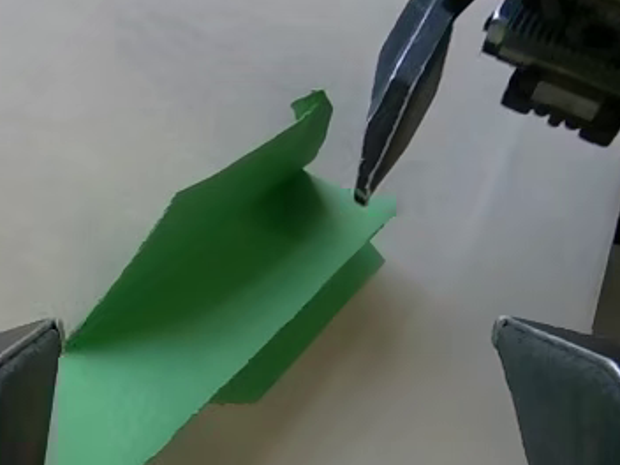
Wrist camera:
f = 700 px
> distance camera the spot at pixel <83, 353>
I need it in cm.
Somewhere near 17.0 cm.
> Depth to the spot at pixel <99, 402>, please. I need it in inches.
The camera is 6.3 in from the spot at pixel <99, 402>.
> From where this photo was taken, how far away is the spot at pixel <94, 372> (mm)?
I'd estimate 166 mm.
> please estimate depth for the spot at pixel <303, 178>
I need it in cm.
It's about 23.4 cm away.
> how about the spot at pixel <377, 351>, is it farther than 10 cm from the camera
Yes
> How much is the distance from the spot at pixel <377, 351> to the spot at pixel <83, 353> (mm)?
85 mm
